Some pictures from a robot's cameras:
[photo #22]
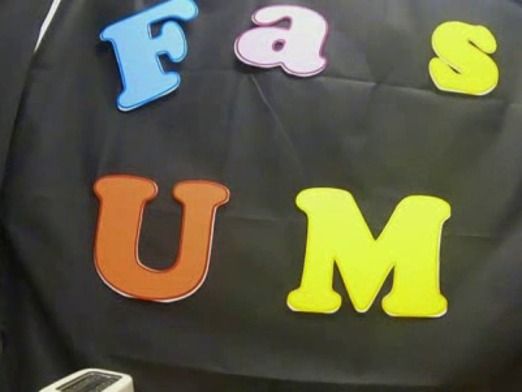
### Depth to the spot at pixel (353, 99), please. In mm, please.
902 mm.

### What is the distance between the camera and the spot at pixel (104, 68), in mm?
989 mm.

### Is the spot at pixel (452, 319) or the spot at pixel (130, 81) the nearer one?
The spot at pixel (452, 319).

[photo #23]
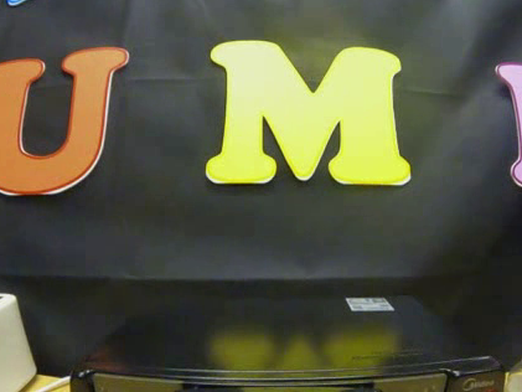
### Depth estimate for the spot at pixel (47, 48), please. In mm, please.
620 mm.

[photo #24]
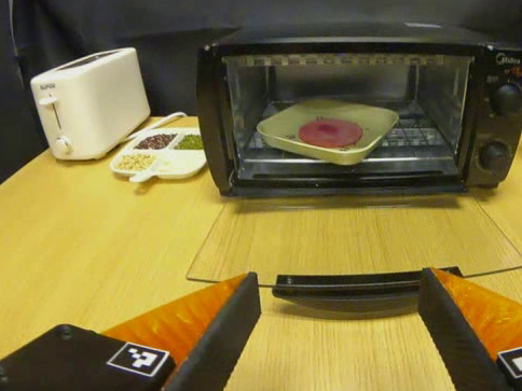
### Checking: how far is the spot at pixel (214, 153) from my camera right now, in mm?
362 mm.

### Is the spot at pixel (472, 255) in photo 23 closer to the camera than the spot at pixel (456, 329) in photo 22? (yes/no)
Yes.

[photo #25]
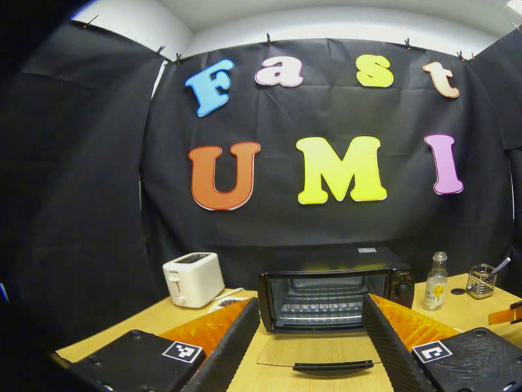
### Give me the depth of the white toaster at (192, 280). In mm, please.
571 mm.

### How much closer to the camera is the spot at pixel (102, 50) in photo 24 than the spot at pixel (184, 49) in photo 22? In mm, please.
321 mm.

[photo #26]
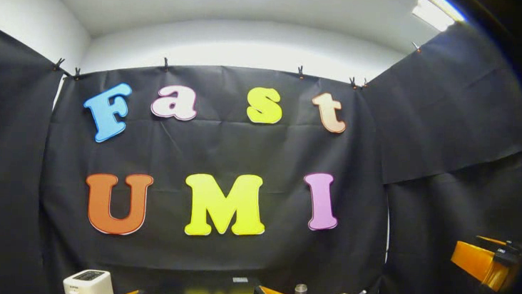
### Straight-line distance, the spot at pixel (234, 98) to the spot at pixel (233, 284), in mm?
969 mm.

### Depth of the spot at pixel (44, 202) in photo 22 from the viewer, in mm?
859 mm.

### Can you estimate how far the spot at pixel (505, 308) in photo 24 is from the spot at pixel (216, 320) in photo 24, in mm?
101 mm.

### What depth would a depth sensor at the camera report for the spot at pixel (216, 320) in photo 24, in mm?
116 mm.

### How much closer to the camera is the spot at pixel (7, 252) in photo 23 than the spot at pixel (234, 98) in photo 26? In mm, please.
584 mm.

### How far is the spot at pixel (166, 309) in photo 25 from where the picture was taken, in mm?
560 mm.

